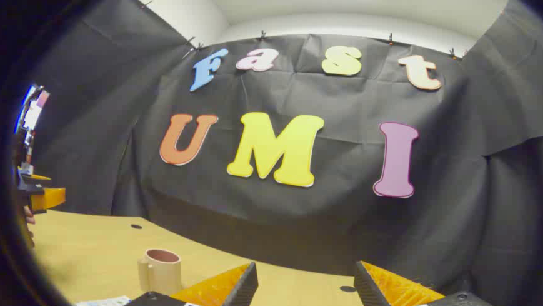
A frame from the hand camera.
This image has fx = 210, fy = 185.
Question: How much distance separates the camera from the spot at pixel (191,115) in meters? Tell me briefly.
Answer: Depth: 1.039 meters.

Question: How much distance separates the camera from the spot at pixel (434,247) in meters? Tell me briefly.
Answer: Depth: 0.443 meters.

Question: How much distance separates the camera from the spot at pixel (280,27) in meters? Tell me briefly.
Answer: Depth: 1.259 meters.

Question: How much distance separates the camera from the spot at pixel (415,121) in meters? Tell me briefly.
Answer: Depth: 0.629 meters.

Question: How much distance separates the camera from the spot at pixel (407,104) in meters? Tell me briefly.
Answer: Depth: 0.675 meters.

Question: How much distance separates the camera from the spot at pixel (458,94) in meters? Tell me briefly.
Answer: Depth: 0.580 meters.

